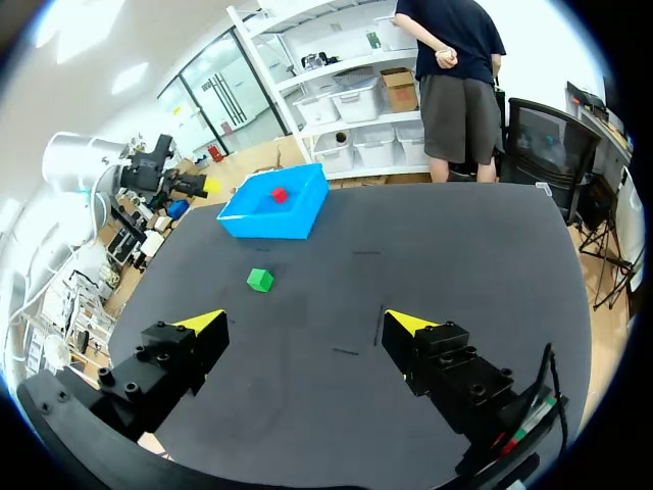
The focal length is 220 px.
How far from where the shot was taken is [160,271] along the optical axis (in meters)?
0.578

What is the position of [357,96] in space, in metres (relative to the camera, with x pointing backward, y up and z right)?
(-1.052, 0.835, 0.254)

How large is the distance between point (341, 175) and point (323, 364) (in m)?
1.547

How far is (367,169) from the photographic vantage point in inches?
59.73

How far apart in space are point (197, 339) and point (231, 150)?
4454mm

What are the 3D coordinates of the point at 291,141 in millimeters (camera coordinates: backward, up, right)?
(-2971, 1444, -343)

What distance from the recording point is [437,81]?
60.7 cm

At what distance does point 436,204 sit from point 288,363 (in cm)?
36.2

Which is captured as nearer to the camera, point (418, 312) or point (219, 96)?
point (418, 312)

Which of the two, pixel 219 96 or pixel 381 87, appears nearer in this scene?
pixel 381 87

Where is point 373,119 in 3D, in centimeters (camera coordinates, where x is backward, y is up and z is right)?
(-115.4, 73.2, 36.7)

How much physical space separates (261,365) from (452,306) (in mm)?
279

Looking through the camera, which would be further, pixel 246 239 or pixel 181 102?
pixel 181 102

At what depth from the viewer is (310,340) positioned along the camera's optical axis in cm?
27.8

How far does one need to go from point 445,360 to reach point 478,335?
0.213 metres

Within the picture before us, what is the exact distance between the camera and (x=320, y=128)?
1366mm

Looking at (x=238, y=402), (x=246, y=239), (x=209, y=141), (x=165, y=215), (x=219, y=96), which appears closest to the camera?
(x=238, y=402)

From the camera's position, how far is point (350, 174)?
1594 mm

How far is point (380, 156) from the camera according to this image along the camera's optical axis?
1.403 metres

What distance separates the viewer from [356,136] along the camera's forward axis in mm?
1456

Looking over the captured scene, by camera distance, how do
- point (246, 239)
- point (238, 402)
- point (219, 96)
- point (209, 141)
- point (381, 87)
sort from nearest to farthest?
1. point (238, 402)
2. point (246, 239)
3. point (381, 87)
4. point (219, 96)
5. point (209, 141)

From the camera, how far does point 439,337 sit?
0.217 feet

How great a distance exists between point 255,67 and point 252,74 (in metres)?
0.127
